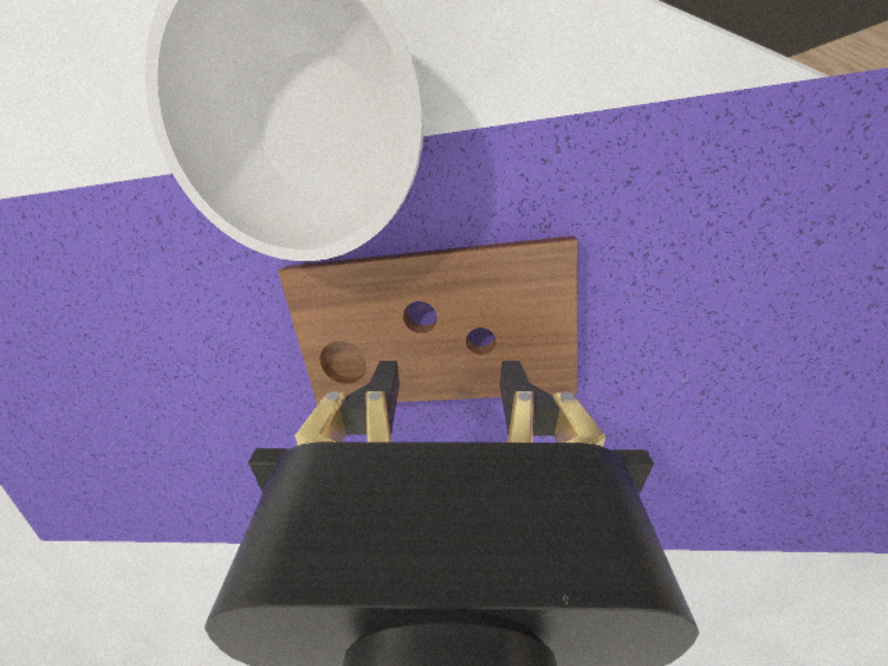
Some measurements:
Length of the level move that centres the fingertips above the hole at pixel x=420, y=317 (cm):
2 centimetres
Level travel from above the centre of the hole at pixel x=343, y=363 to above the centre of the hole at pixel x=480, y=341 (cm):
8 centimetres
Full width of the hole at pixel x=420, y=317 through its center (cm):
2 centimetres
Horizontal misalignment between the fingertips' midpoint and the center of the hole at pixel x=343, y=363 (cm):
6 centimetres
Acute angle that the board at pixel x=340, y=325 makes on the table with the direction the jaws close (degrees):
7°
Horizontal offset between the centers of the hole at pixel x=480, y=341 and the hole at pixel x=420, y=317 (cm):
3 centimetres
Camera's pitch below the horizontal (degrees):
66°
